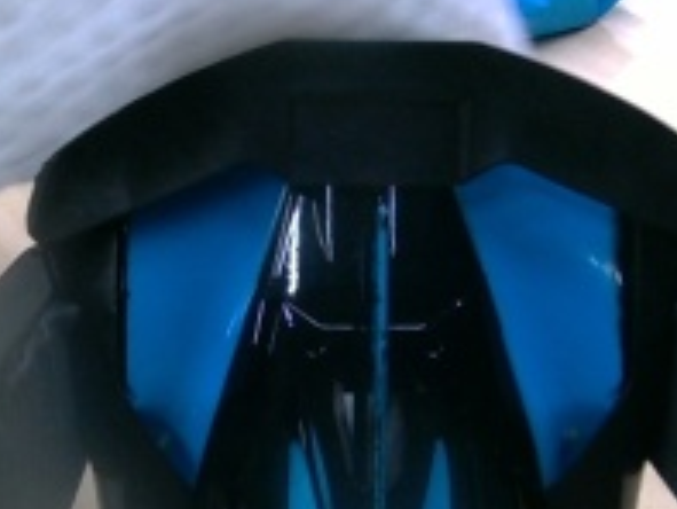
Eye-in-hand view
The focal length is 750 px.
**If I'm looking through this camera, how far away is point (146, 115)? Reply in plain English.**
It's about 7.1 cm away.

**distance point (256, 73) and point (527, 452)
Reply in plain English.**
Straight line: 4.9 cm.

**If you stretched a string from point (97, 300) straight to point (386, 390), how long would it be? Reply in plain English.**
approx 3.3 cm

